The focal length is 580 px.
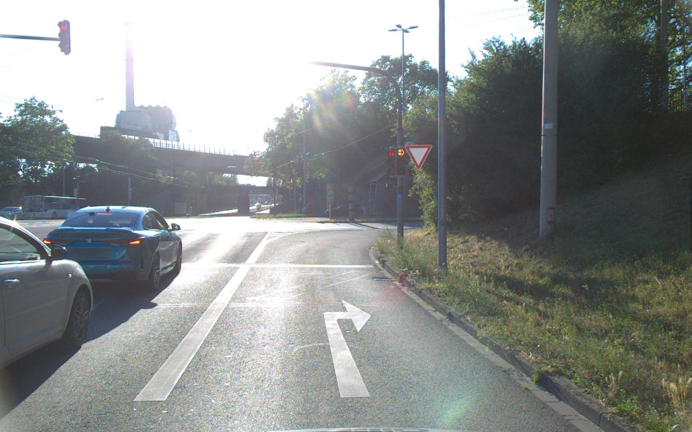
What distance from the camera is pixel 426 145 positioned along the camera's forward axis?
17.8 m

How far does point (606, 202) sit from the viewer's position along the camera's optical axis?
47.4 ft

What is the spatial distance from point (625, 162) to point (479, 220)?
4594 mm

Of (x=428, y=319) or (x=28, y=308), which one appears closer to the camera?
(x=28, y=308)

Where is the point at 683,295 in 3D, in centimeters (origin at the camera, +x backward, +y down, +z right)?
(-742, 101, 423)

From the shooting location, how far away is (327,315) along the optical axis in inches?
325

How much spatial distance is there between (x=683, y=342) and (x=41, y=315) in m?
6.32

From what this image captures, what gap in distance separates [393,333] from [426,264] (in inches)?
194

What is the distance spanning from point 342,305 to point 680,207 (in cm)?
761

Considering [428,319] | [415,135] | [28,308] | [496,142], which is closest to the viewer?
[28,308]

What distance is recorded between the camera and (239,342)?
6.55 metres

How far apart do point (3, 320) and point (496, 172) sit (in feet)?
50.3

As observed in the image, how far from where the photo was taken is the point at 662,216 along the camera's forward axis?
464 inches

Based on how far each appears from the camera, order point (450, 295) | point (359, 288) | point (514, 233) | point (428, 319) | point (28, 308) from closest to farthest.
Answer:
point (28, 308) → point (428, 319) → point (450, 295) → point (359, 288) → point (514, 233)

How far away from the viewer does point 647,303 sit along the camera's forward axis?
7.61 metres

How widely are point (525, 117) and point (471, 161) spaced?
217 cm

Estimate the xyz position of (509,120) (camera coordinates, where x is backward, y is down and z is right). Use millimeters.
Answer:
(-18127, -2752, 4900)

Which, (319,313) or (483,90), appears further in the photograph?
(483,90)

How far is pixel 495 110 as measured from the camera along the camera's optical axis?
735 inches

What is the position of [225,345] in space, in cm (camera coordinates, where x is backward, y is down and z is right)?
(-646, 141, -140)

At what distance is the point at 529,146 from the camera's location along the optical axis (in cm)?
1797

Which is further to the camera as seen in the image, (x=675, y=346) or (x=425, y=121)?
(x=425, y=121)

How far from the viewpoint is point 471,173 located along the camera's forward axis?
19.5 meters
